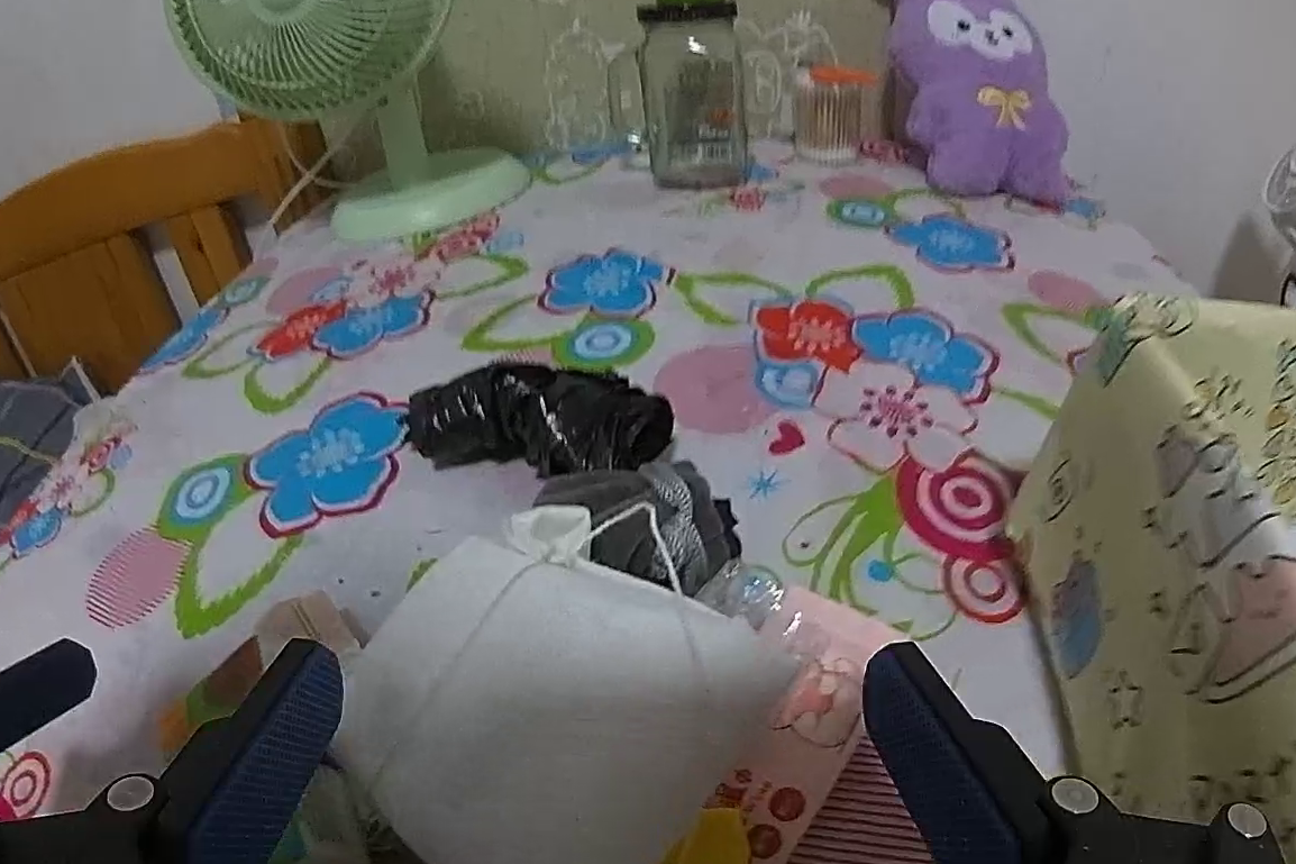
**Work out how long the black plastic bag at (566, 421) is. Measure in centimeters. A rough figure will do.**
Around 10 cm.

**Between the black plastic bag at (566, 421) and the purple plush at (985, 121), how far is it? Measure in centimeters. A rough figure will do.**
Around 41 cm.

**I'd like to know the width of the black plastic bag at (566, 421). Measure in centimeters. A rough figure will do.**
Around 4 cm.

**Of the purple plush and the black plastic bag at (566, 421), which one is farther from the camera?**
The purple plush.

